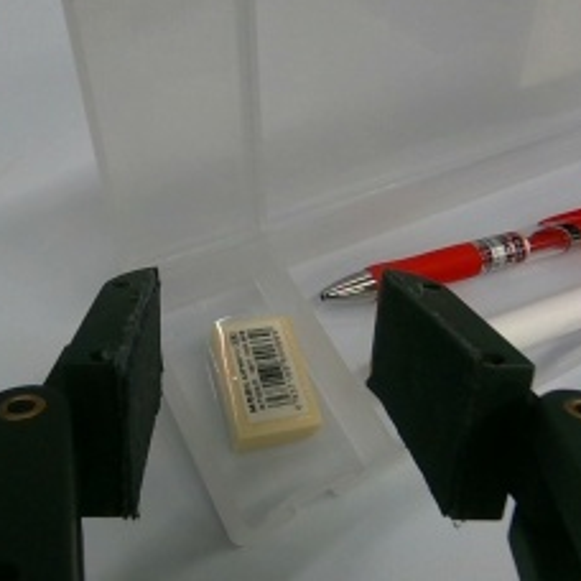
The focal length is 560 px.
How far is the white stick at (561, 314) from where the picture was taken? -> About 166 millimeters from the camera.
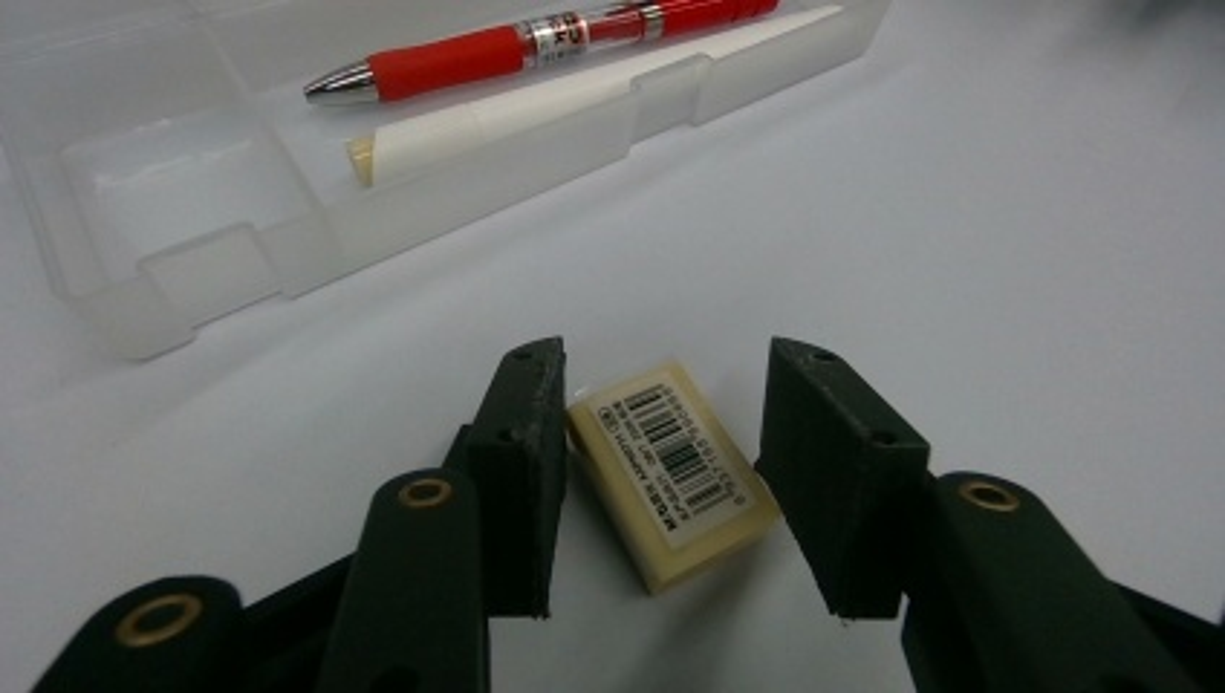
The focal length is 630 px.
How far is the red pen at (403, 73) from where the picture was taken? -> About 155 millimeters from the camera.
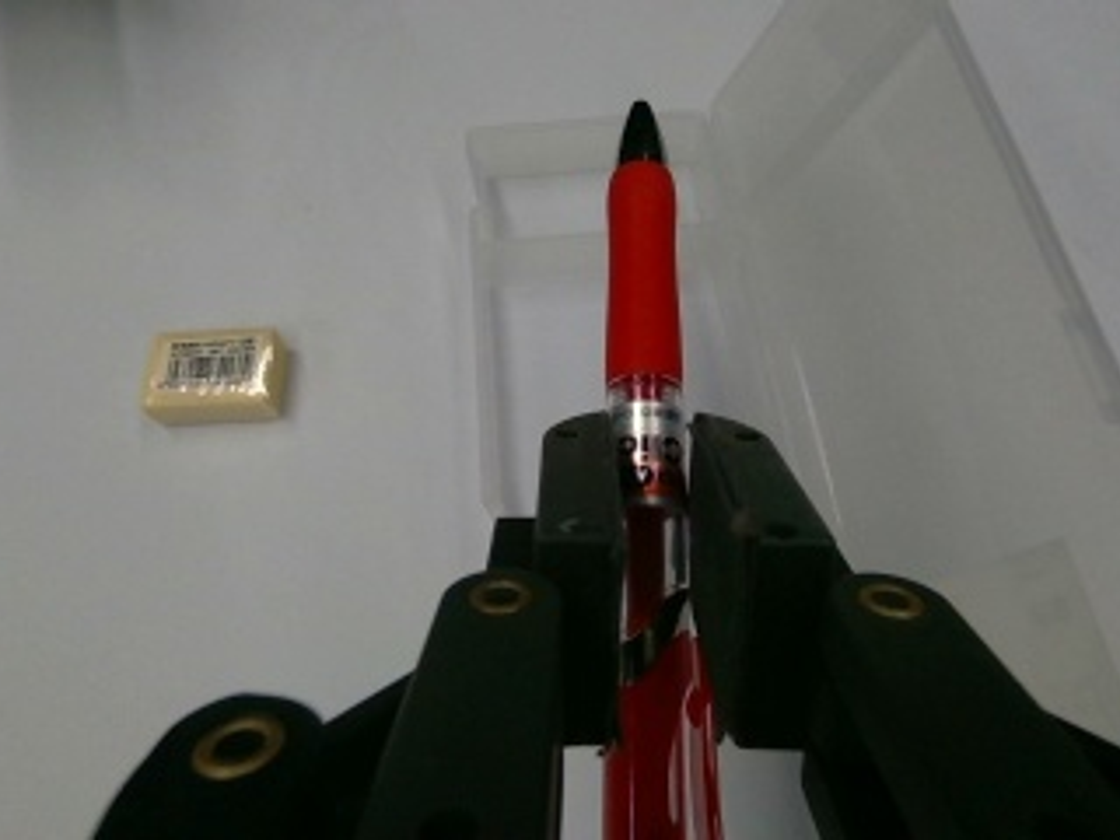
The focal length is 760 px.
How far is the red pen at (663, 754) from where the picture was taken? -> About 81 millimeters from the camera.
